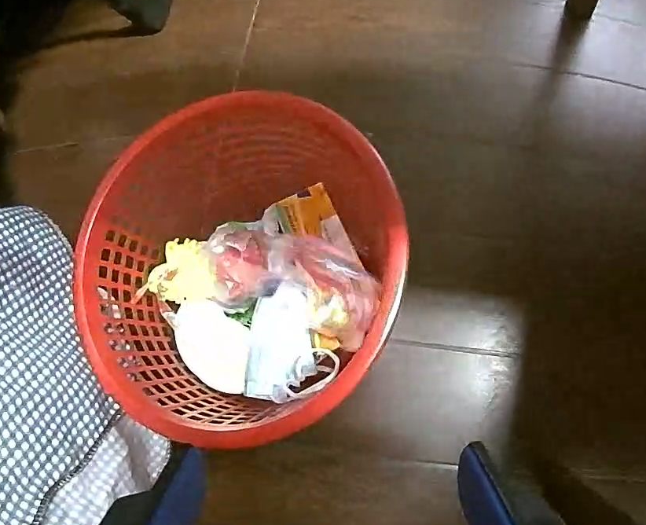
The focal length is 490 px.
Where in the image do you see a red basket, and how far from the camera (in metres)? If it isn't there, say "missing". 143,232, 0.330 m
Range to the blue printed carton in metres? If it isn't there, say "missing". missing
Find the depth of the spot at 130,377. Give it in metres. 0.278
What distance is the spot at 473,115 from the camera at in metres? 0.448
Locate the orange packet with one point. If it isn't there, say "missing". 311,213
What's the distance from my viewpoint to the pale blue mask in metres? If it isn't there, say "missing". 0.309
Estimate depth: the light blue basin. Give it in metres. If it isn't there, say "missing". missing
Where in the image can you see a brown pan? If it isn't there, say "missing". missing
